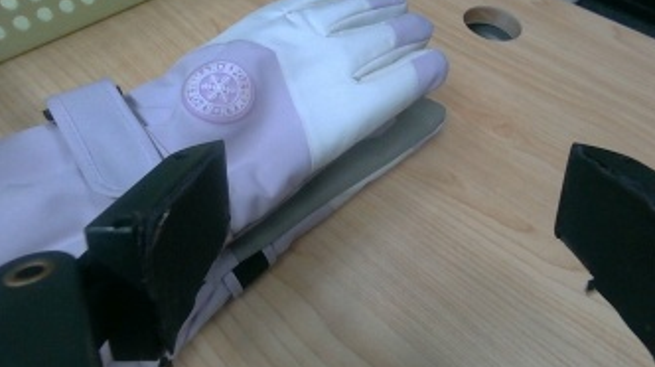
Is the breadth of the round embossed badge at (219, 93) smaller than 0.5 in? No
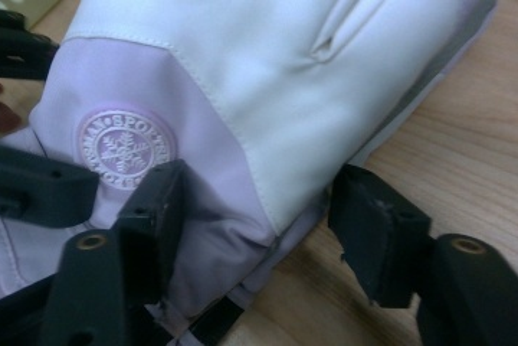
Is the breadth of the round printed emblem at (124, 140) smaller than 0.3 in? No
